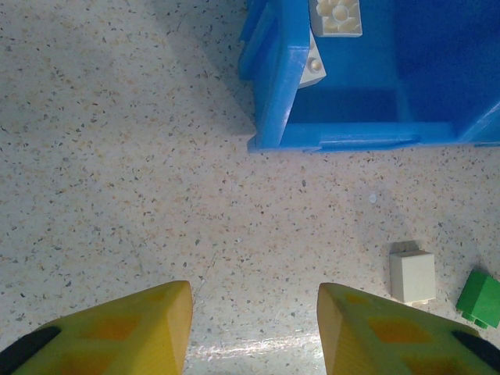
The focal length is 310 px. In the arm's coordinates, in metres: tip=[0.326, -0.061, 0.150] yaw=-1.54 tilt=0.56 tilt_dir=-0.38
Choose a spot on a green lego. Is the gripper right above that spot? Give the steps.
Green lego: pixel (478, 304)
Where the gripper would land: (209, 239)
Error right in the picture ≈ 0.231 m
Error up in the picture ≈ -0.061 m
Picture right, in the arm's axes = (cos(yaw), sin(yaw)) = (cos(-1.54), sin(-1.54)) = (0.031, -1.000)
Picture up, in the arm's axes = (-sin(yaw), cos(yaw)) = (1.000, 0.031)
Move = error right × picture right + error up × picture up = 0.231 × (0.031, -1.000) + (-0.061) × (1.000, 0.031) = (-0.054, -0.233) m
New position = tip + move = (0.326, -0.061) + (-0.054, -0.233) = (0.272, -0.294) m
Length of the move = √((-0.054)² + (-0.233)²) = 0.239 m
Lined up (within 0.02 m)? 0.239 ≥ 0.02, so no
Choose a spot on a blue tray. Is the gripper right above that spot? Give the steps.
Blue tray: pixel (416, 82)
Where the gripper would land: (209, 239)
Error right in the picture ≈ 0.164 m
Error up in the picture ≈ 0.126 m
Picture right, in the arm's axes = (cos(yaw), sin(yaw)) = (cos(-1.54), sin(-1.54)) = (0.031, -1.000)
Picture up, in the arm's axes = (-sin(yaw), cos(yaw)) = (1.000, 0.031)
Move = error right × picture right + error up × picture up = 0.164 × (0.031, -1.000) + 0.126 × (1.000, 0.031) = (0.131, -0.160) m
New position = tip + move = (0.326, -0.061) + (0.131, -0.160) = (0.457, -0.221) m
Length of the move = √(0.131² + (-0.160)²) = 0.207 m
Lined up (within 0.02 m)? 0.207 ≥ 0.02, so no
